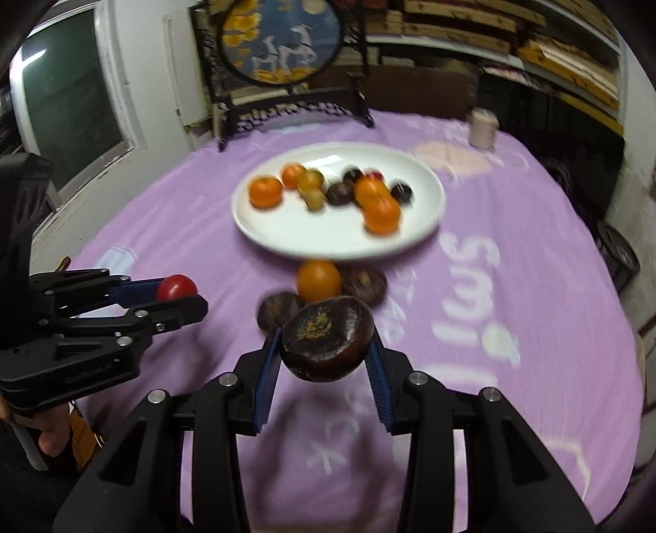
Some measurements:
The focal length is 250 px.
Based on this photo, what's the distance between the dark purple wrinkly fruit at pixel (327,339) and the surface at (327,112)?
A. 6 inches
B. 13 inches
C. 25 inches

C

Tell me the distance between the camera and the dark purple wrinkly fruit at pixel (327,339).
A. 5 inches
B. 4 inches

B

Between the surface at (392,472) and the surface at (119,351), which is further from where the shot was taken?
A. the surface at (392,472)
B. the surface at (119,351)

A

